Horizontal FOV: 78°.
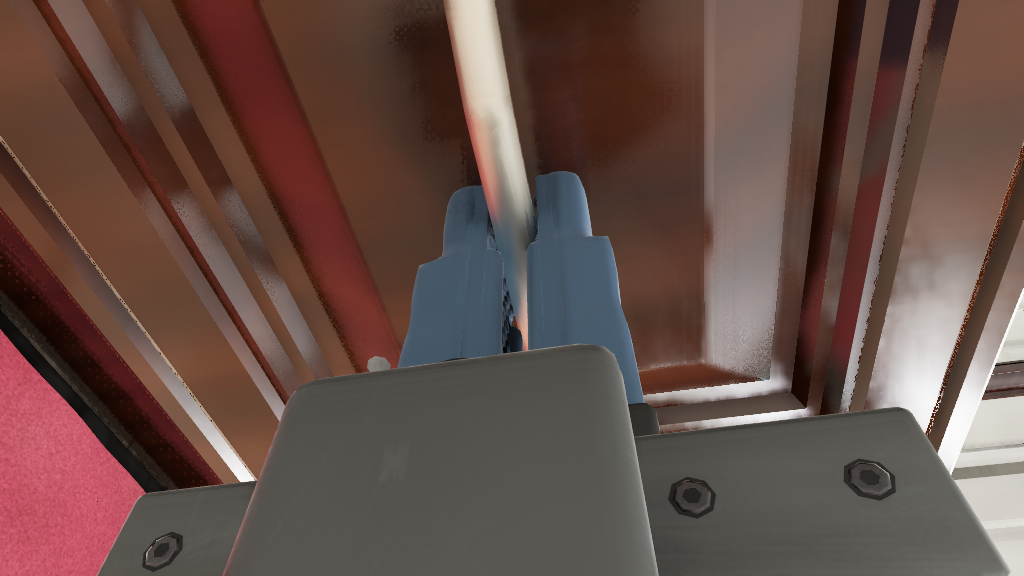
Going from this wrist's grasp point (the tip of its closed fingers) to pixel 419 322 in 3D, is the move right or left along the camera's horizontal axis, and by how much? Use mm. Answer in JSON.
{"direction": "left", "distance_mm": 19}

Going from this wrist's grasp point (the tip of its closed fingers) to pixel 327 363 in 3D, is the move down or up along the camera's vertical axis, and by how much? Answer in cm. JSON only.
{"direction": "down", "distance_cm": 4.2}

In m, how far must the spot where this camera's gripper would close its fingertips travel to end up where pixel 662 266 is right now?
0.046

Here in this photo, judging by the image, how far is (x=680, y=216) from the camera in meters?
0.169

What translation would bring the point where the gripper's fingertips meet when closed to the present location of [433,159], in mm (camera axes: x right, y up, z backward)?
(-23, 17, -1)

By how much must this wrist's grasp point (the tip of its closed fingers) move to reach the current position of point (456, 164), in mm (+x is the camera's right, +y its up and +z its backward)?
(-17, 16, -2)

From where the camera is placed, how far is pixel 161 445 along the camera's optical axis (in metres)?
0.756

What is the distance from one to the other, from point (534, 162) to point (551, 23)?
0.034 metres

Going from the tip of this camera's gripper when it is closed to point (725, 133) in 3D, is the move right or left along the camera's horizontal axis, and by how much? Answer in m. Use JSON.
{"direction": "right", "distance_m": 0.051}

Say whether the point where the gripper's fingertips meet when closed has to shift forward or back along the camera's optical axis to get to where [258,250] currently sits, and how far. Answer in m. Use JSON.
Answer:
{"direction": "forward", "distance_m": 0.030}

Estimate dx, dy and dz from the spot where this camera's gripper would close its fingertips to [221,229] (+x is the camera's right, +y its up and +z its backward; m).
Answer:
(-0.086, 0.001, -0.022)

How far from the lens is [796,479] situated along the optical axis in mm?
66

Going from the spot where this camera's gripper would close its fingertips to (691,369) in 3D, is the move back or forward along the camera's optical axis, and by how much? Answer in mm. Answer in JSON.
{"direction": "forward", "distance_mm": 52}

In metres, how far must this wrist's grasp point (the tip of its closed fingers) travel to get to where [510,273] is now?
0.021

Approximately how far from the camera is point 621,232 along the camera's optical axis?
0.565 feet

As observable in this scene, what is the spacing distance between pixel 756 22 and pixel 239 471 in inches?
9.05

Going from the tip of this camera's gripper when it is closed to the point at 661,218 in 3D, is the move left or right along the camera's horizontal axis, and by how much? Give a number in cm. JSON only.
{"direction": "right", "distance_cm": 3.7}

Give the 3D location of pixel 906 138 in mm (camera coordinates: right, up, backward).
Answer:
(98, 37, -156)

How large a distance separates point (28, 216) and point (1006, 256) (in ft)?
0.881

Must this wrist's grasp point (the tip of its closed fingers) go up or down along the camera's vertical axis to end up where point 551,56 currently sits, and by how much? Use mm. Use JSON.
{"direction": "up", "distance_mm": 37}
